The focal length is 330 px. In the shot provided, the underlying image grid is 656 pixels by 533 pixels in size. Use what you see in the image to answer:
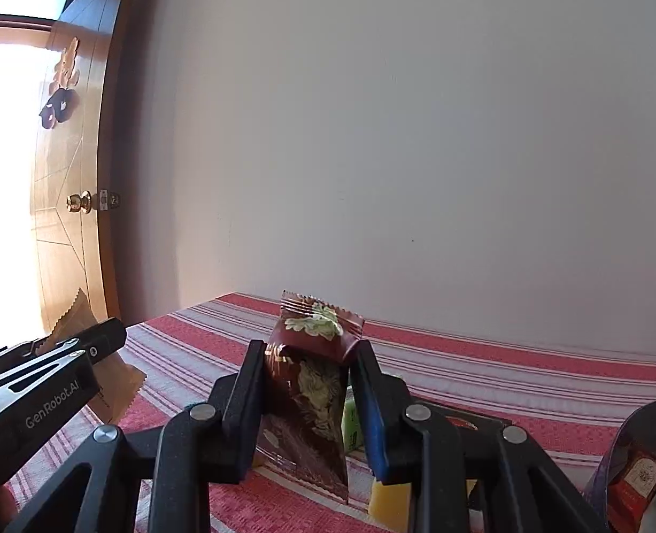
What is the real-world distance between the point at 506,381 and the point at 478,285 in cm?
17.0

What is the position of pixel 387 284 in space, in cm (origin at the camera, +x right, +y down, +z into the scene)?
(9.8, 2.9, 53.8)

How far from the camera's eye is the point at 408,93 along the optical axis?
0.456m

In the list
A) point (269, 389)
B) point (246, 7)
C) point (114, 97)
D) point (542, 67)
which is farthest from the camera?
point (114, 97)

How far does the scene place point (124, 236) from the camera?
0.869 metres

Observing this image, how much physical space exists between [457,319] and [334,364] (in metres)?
0.441

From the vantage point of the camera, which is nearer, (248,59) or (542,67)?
(542,67)

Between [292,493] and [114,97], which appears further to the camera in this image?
[114,97]

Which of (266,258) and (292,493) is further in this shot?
(266,258)

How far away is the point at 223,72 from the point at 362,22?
0.323 m

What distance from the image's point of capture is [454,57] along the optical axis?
1.338 ft

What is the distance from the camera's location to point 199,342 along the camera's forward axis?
0.435 m

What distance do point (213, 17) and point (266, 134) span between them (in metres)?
0.376

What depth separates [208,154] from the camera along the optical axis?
0.662m

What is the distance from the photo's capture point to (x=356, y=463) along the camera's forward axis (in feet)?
0.737

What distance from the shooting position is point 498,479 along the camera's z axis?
5.6 centimetres

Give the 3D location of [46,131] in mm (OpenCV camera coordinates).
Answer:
(-1053, -518, 826)

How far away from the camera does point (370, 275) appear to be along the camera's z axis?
54.9 cm

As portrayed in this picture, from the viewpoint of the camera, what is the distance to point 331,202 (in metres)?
0.554

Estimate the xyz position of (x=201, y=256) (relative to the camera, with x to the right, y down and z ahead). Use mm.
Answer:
(-292, -22, 727)

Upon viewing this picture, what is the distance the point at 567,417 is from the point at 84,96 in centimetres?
124.2

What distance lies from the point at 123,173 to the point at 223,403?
3.277 ft

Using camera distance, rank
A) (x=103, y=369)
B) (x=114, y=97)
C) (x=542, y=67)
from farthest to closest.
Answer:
(x=114, y=97), (x=542, y=67), (x=103, y=369)
